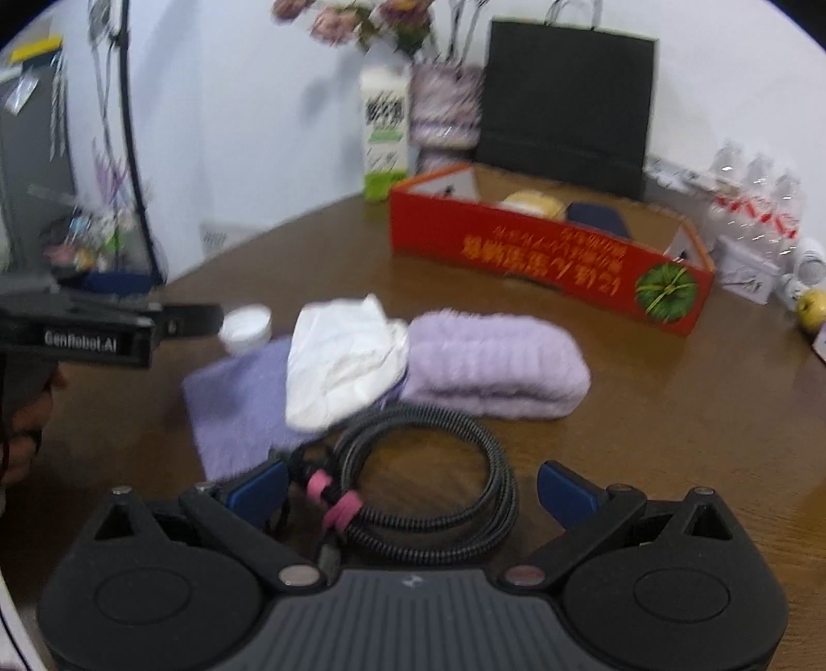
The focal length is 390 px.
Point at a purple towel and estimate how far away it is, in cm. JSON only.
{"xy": [509, 366], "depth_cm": 18.4}
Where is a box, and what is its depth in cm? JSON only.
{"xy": [658, 278], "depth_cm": 27.8}
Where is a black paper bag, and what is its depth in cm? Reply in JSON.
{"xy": [566, 101], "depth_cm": 40.8}
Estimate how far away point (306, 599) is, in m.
0.049
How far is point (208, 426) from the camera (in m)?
0.201
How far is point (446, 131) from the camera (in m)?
0.508
